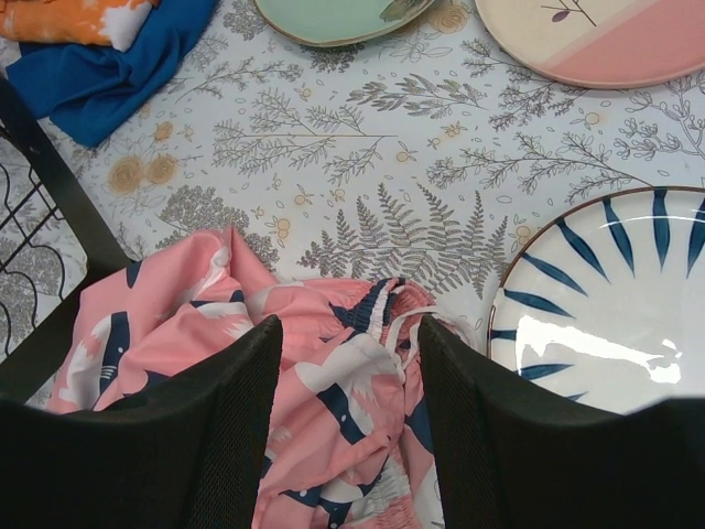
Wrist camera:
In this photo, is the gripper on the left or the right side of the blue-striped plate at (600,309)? Left.
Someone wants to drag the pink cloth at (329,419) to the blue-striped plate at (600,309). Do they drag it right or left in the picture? Right.
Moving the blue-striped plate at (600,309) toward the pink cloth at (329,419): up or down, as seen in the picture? Down.
